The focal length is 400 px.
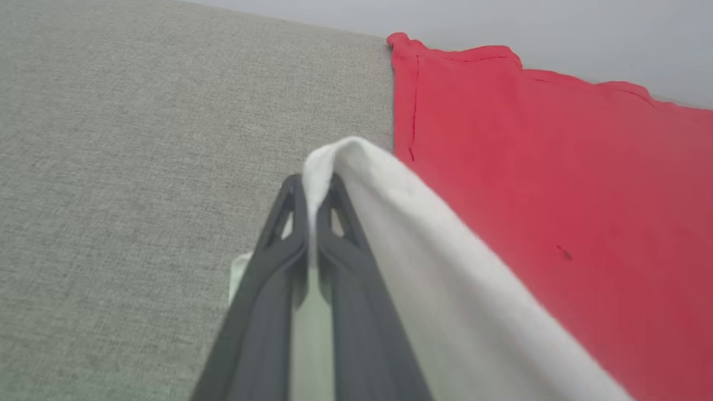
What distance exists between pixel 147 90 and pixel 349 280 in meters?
0.220

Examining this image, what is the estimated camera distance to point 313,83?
278 millimetres

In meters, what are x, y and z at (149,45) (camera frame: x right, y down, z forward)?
(-0.153, -0.114, 0.275)

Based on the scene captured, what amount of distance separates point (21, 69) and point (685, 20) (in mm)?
726

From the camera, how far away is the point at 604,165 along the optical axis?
0.279 metres

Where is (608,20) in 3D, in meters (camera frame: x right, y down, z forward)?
(0.333, -0.237, 0.516)

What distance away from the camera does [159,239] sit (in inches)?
6.70

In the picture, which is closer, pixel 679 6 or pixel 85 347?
pixel 85 347

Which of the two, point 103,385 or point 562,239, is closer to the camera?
point 103,385

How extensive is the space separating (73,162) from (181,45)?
0.137 meters

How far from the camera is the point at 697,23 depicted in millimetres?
517

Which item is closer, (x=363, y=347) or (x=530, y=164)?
(x=363, y=347)

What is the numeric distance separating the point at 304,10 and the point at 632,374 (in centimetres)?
50.1

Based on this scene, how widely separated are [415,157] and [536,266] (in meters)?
0.085

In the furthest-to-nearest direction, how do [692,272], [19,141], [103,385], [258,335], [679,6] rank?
[679,6] → [692,272] → [19,141] → [103,385] → [258,335]

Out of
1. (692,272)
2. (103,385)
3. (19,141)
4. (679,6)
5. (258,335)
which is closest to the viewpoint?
(258,335)

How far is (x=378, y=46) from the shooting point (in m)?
0.364

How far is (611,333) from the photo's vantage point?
0.189 metres

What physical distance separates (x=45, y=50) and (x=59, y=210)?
154 millimetres

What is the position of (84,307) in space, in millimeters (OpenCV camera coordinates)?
(-102, 40, 147)

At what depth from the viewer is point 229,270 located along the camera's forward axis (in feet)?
0.552

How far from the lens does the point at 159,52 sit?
0.268 metres

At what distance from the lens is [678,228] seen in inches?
9.77
